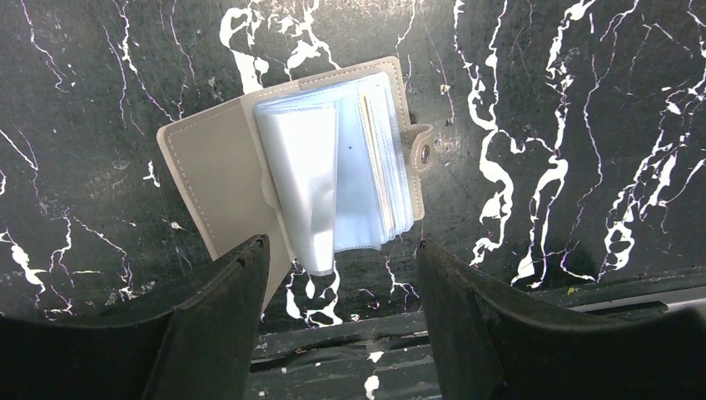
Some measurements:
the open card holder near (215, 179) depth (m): 0.16
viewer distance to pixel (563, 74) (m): 0.22
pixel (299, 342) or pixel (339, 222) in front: pixel (339, 222)
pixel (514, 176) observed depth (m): 0.24
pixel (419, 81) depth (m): 0.21
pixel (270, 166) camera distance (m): 0.20
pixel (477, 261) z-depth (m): 0.27
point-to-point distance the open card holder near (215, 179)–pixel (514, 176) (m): 0.19
